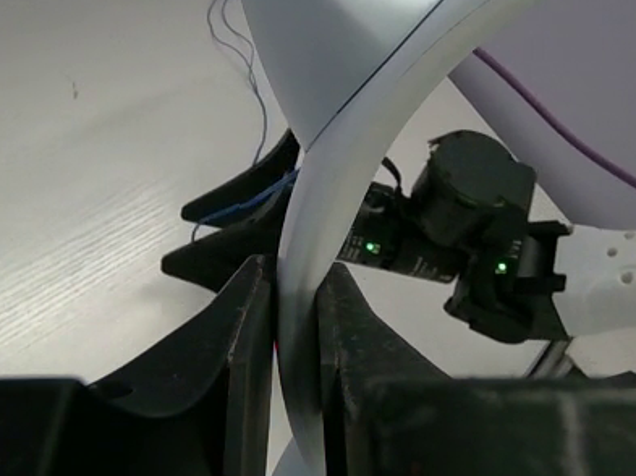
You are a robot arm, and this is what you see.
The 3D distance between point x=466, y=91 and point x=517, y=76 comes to 7.5cm.
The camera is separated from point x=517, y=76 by 80.2cm.
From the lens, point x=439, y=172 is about 38.1cm away.
